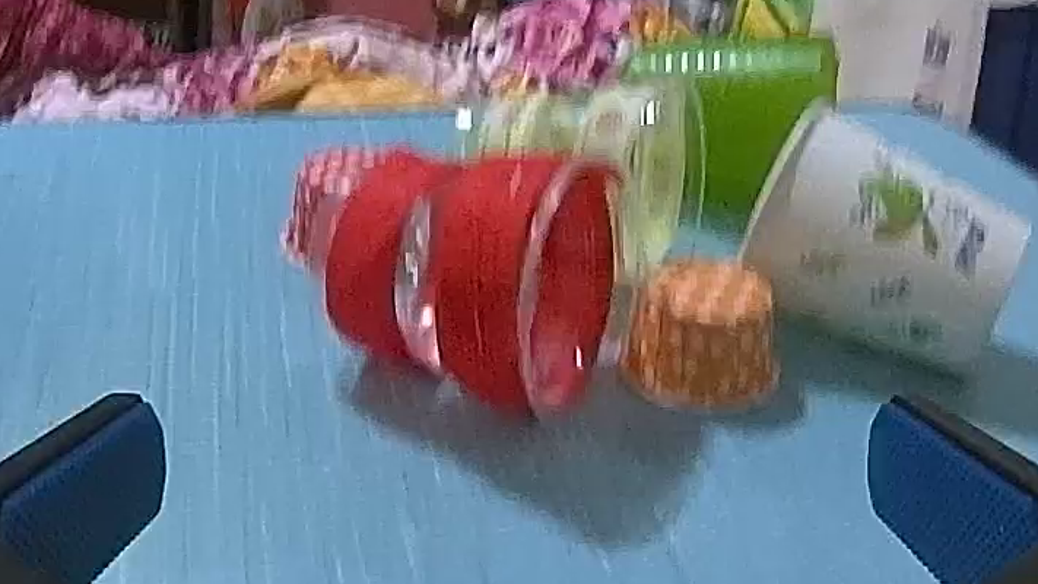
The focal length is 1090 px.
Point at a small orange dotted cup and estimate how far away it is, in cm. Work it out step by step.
Position in the image: (704, 337)
Endpoints: (696, 410), (706, 255)
Apparent size = sqrt((706 - 696)**2 + (410 - 255)**2) = 155 px
True size ~ 4.4 cm
Depth = focal length * true size / apparent size = 1090 * 4.4 / 155 = 30.9 cm
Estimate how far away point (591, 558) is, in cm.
22.9
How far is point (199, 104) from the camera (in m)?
1.204
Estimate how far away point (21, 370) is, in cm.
27.3
